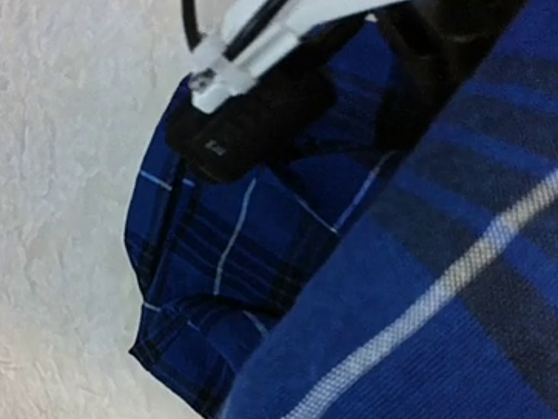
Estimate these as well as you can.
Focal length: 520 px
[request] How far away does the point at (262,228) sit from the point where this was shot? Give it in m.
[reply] ~0.299m
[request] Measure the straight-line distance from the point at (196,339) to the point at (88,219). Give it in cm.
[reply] ~15.1cm
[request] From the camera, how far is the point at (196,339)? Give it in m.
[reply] ~0.320m
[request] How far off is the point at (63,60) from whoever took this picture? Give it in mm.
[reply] ~417mm
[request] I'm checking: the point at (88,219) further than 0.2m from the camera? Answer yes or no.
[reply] yes
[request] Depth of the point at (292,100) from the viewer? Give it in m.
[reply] ~0.146m
